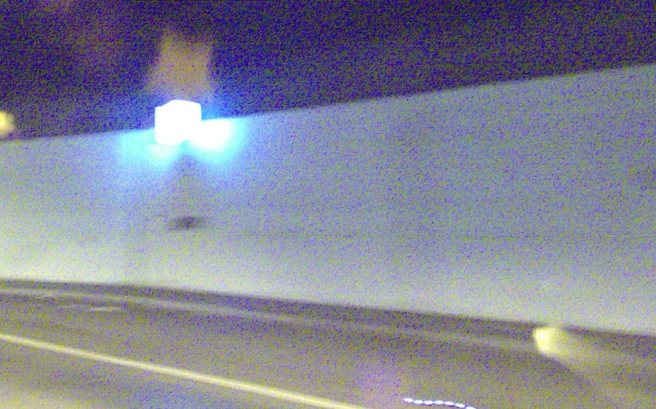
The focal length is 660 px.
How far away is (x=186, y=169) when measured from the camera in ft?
35.8

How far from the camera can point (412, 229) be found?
8.93m

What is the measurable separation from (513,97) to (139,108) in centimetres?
640

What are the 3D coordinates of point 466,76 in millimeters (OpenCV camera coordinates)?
(1657, -1542, 8604)

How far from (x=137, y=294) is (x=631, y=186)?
6778 mm

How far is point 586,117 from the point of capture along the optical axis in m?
7.95

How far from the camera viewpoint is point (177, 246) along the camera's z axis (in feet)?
36.1

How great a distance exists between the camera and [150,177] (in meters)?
11.4

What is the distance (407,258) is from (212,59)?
4.50 m

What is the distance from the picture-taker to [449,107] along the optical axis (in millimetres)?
8692

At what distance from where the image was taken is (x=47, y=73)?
12.1 m

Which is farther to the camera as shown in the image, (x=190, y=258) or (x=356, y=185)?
(x=190, y=258)

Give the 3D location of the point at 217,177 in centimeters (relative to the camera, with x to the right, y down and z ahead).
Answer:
(-180, -43, 1058)

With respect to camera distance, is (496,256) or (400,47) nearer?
(496,256)

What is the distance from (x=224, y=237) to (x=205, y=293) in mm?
1118

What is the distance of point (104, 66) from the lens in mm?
11760

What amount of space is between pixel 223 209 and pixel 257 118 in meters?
1.52

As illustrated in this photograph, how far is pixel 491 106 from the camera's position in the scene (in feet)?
27.8

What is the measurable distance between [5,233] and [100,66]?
3902 mm

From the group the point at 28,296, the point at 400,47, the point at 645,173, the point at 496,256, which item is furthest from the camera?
the point at 28,296

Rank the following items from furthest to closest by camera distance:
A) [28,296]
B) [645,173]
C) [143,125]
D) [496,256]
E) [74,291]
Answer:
1. [143,125]
2. [74,291]
3. [28,296]
4. [496,256]
5. [645,173]

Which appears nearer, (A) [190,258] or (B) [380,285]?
(B) [380,285]

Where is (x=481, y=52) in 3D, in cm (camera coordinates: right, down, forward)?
(181, -180, 852)
